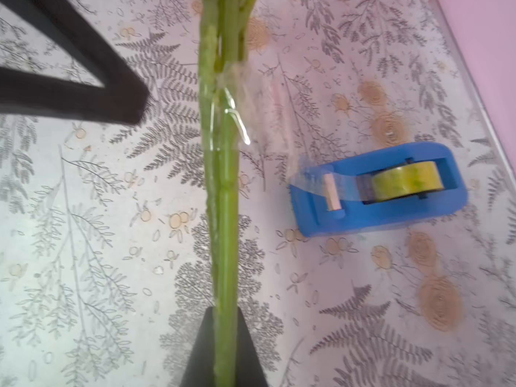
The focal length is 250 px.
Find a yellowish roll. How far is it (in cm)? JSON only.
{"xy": [414, 178], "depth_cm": 16.8}
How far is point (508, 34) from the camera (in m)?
0.263
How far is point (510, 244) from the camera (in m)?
0.230
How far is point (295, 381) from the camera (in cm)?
18.1
